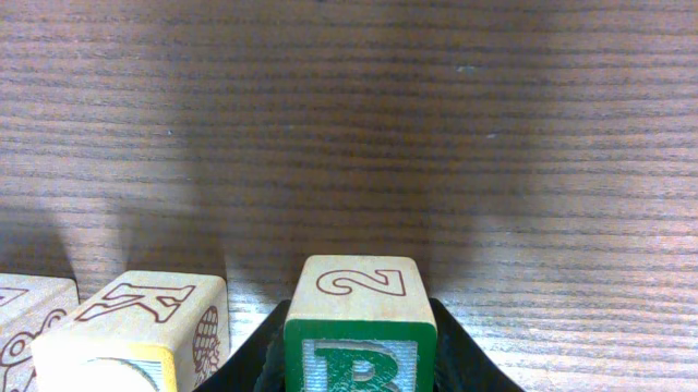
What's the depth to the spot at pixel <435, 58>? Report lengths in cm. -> 8.3 cm
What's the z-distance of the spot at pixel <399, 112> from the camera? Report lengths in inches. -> 3.4 in
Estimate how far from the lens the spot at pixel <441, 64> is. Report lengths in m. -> 0.084 m
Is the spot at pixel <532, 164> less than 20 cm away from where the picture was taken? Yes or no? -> Yes
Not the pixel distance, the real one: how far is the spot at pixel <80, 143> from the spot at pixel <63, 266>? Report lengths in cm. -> 3.7 cm
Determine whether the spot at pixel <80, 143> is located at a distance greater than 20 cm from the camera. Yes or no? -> No
